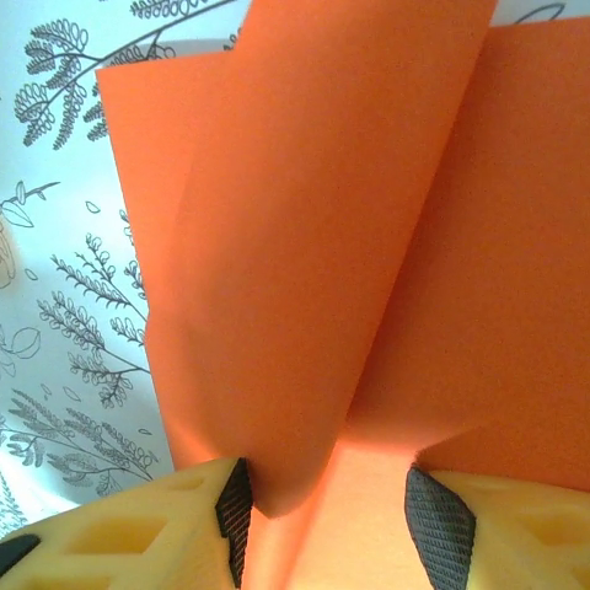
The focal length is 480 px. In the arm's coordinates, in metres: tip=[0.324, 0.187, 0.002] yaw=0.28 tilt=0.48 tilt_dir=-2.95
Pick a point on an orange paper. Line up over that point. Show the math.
Orange paper: at (526, 341)
Spot straight below the gripper: (346, 477)
Offset right in the picture ≈ 0.028 m
Offset up in the picture ≈ 0.036 m
Picture right, in the arm's axes = (cos(yaw), sin(yaw)) = (cos(0.28), sin(0.28)) = (0.961, 0.276)
Picture up, in the arm's axes = (-sin(yaw), cos(yaw)) = (-0.276, 0.961)
Move = offset right × picture right + offset up × picture up = 0.028 × (0.961, 0.276) + 0.036 × (-0.276, 0.961) = (0.017, 0.042) m
Goal = tip + move = (0.324, 0.187) + (0.017, 0.042) = (0.341, 0.229) m
Length of the move = √(0.017² + 0.042²) = 0.045 m
Lined up before moving (within 0.02 m)? 0.045 ≥ 0.02, so no
